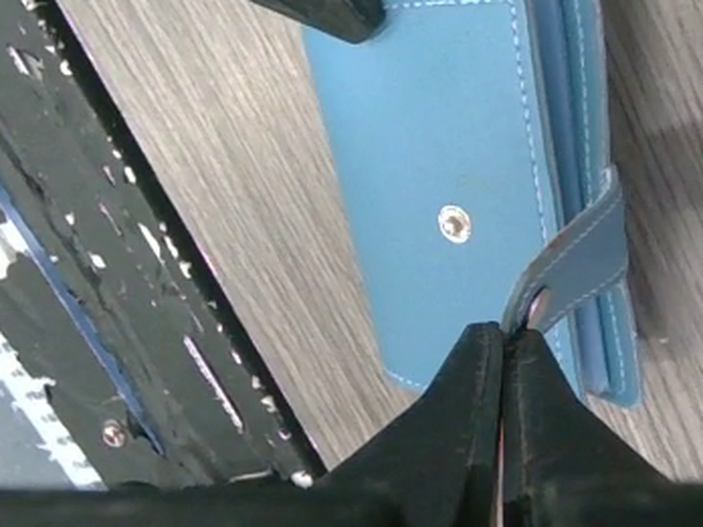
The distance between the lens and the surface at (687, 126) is 184 mm.
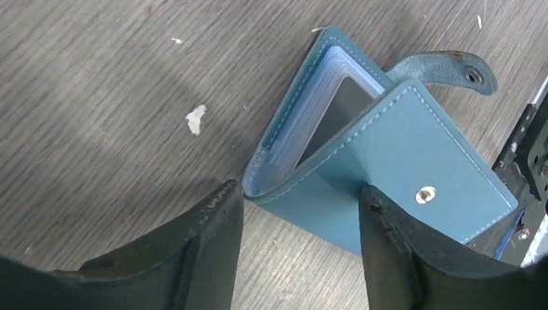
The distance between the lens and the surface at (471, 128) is 248 mm.
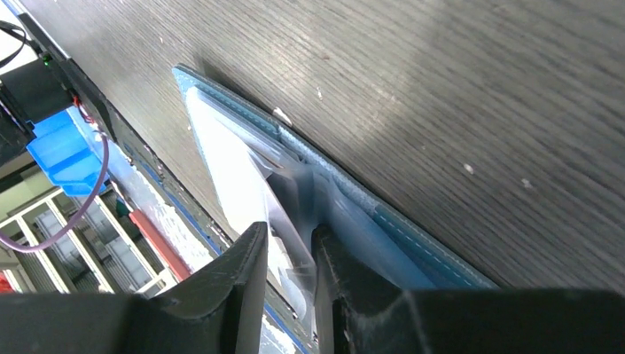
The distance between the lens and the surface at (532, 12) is 57 mm.
